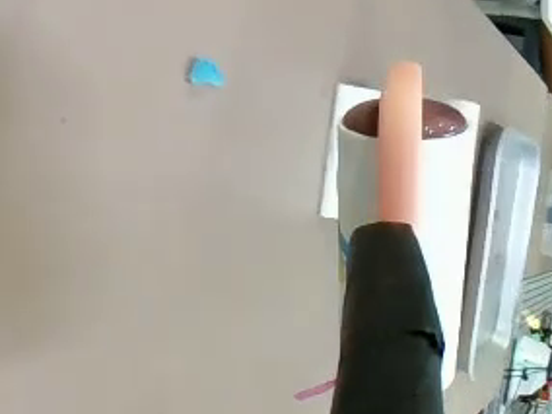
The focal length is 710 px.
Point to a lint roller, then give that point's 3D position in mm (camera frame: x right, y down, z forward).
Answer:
(383, 376), at (19, 30, 123)

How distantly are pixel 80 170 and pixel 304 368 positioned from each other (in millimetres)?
293

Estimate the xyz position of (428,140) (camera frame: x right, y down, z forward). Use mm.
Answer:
(42, -19, 193)

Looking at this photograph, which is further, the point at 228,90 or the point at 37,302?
the point at 228,90

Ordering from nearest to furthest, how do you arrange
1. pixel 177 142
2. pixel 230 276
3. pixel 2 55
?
pixel 2 55, pixel 177 142, pixel 230 276

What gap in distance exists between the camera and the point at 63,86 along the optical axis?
0.313m

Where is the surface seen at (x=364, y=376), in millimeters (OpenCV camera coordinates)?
(16, 30, 124)

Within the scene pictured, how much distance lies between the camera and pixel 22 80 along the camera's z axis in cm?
29.2

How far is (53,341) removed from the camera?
1.062 ft

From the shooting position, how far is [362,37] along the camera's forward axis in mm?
566

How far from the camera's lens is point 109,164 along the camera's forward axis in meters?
0.346

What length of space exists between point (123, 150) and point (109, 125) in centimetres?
1.6

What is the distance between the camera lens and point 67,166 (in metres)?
0.320

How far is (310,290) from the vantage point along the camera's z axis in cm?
54.6

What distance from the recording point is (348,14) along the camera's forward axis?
0.539 metres

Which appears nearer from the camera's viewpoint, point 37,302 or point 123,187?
point 37,302

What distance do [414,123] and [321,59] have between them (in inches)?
13.48

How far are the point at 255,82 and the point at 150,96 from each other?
0.327 ft
